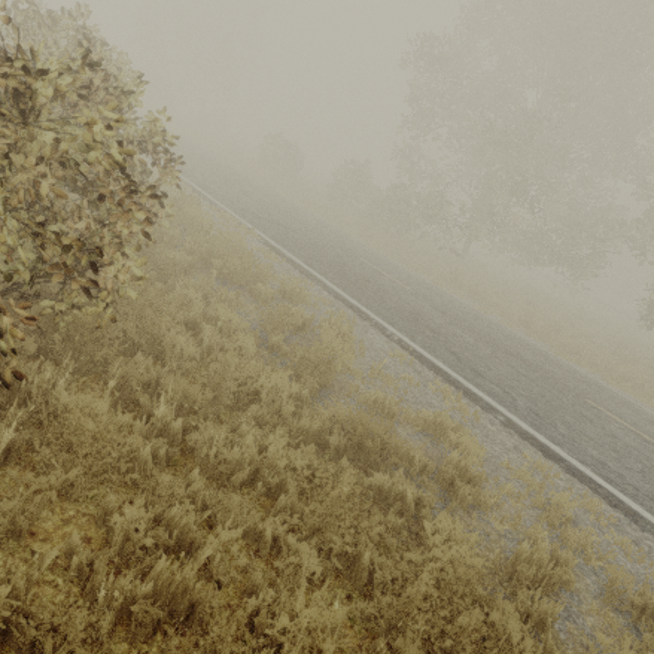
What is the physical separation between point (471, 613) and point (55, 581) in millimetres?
3009

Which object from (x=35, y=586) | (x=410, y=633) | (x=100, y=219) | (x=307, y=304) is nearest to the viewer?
(x=35, y=586)

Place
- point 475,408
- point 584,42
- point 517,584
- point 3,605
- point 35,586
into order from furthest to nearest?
point 584,42
point 475,408
point 517,584
point 35,586
point 3,605

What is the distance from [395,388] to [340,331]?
4.41 feet

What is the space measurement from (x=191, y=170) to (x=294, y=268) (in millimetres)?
9011

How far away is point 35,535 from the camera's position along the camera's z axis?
3.25m

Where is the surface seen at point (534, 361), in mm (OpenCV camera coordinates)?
(5069, 764, 12108)

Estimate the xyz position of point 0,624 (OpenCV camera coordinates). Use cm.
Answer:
(-154, 139, 234)

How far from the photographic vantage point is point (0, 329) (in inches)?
137

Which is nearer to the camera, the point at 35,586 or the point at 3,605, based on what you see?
the point at 3,605

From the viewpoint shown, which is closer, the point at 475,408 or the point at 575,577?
the point at 575,577

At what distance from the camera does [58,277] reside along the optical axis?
3858 millimetres

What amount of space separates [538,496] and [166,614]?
4.67 meters

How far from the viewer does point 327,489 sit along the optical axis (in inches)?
163

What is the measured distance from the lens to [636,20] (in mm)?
19981

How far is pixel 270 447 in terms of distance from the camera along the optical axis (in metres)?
4.40

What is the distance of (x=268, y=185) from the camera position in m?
25.8

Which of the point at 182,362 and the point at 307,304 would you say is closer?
the point at 182,362

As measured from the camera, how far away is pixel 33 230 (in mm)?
3677

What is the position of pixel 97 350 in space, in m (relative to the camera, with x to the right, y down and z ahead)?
(-2.29, 0.22, 4.70)

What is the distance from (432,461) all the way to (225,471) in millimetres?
2836

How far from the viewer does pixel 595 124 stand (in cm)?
2423

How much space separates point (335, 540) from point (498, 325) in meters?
12.3
